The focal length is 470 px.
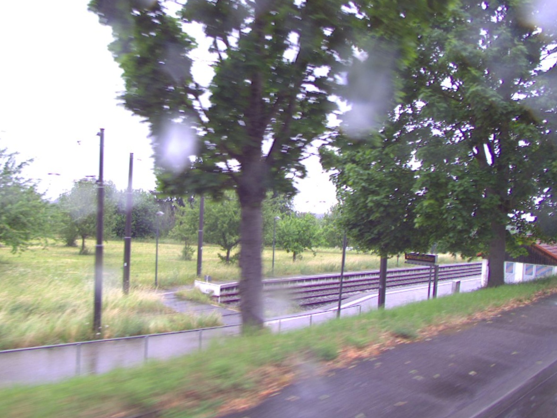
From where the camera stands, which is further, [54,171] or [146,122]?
[54,171]

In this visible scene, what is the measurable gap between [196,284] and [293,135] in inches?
842

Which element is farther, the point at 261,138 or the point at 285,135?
the point at 261,138

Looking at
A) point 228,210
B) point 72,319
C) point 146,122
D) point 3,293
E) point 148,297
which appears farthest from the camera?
point 228,210

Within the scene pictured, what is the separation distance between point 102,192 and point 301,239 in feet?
115

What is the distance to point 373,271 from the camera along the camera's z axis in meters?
45.5

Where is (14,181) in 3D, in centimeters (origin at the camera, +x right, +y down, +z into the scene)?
(-1471, -153, 2471)

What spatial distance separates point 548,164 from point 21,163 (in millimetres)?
25061

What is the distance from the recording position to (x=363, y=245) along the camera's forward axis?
52.7 ft

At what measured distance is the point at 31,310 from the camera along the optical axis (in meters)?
18.3

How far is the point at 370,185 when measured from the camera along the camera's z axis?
13.4 meters

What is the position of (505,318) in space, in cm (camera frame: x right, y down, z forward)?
(342, 161, 755)

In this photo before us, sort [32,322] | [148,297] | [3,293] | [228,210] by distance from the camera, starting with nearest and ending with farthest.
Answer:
1. [32,322]
2. [3,293]
3. [148,297]
4. [228,210]

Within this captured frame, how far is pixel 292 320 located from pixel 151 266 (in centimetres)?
2008

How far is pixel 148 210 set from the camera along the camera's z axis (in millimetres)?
74590

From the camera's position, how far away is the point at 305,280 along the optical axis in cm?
3671

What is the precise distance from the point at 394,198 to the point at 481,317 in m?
6.06

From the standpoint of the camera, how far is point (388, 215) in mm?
13588

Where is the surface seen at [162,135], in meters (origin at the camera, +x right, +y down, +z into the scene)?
(-1.59, -0.97, 6.30)

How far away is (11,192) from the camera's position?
25.1 meters

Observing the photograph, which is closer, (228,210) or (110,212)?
(228,210)

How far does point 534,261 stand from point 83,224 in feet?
130

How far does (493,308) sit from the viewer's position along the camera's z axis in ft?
27.0
